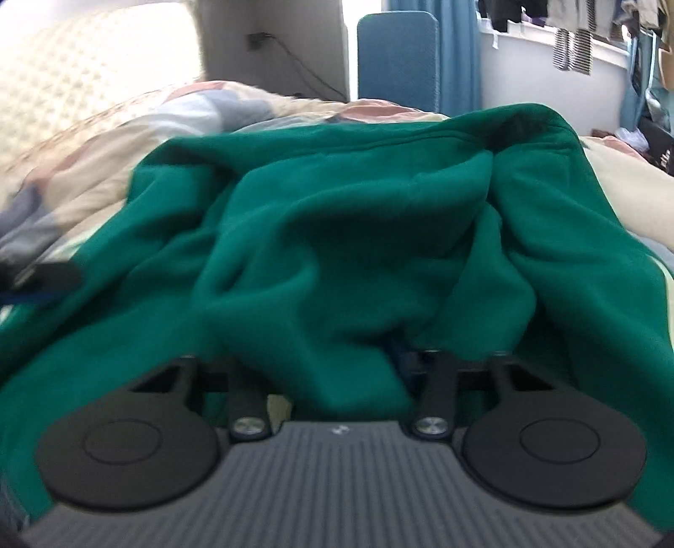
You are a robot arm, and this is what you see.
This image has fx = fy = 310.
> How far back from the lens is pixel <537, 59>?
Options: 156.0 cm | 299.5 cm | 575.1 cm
156.0 cm
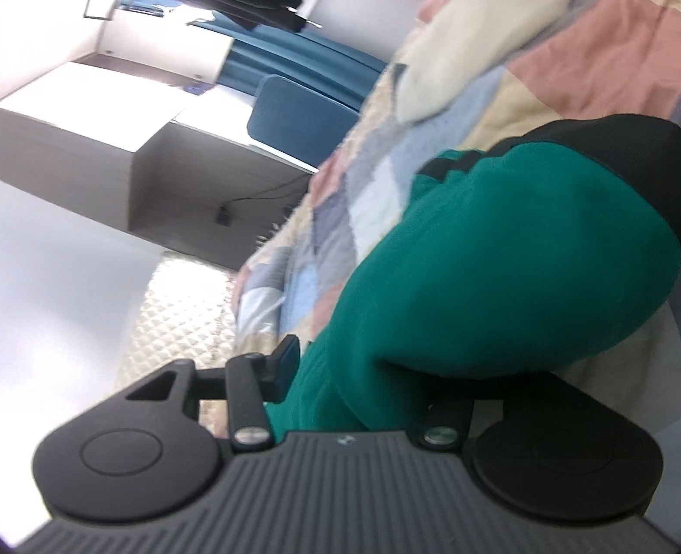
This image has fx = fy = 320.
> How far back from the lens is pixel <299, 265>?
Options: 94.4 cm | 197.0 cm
94.4 cm
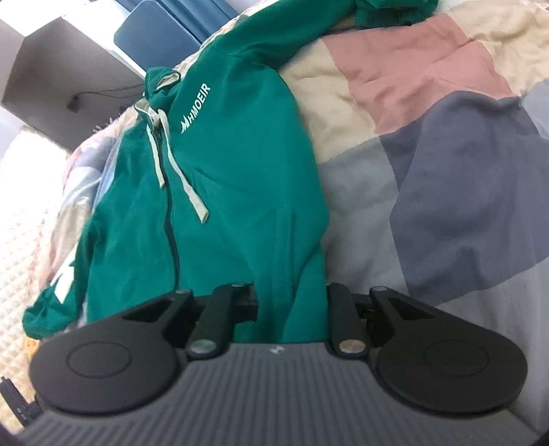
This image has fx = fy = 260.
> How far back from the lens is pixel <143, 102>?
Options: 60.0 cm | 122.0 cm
60.0 cm
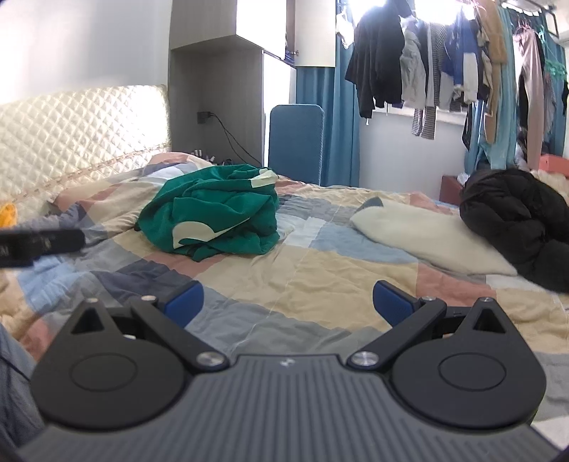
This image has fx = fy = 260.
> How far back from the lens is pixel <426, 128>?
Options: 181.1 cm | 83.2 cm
181.1 cm
